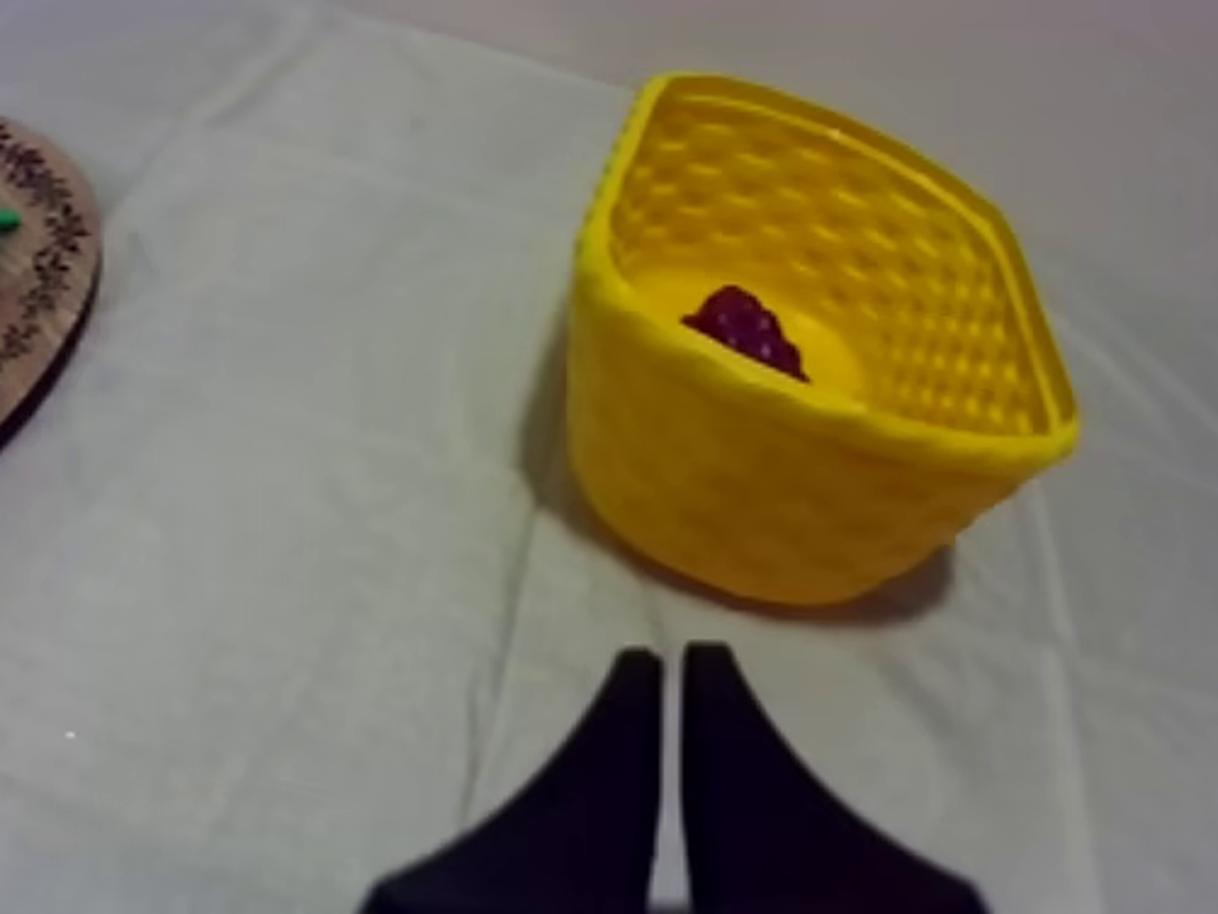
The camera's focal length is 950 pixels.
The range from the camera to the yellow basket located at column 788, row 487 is 28.8 centimetres.
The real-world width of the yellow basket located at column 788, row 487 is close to 16.0 centimetres.
